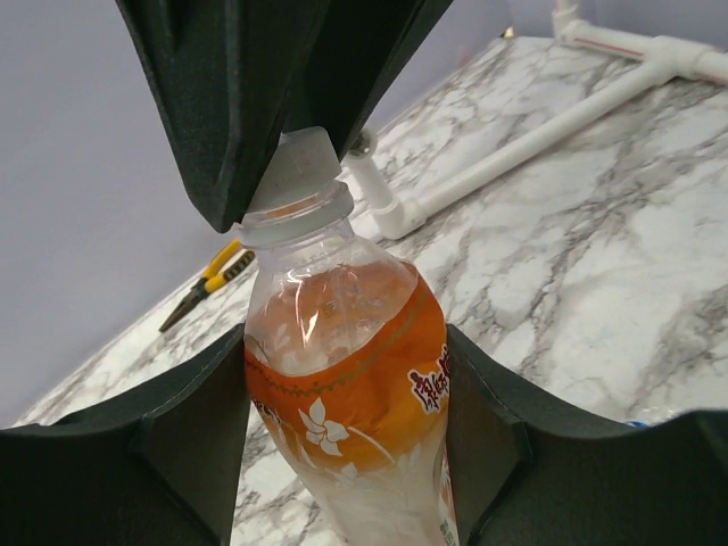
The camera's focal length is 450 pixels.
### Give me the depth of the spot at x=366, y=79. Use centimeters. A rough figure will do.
10 cm.

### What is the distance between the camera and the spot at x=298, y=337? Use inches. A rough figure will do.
4 in.

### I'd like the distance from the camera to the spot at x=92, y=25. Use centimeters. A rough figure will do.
48 cm.

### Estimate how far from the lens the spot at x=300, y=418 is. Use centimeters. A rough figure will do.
11 cm.

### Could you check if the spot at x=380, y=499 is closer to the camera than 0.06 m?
Nope.

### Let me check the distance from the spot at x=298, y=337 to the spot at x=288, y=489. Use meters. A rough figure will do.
0.30 m.

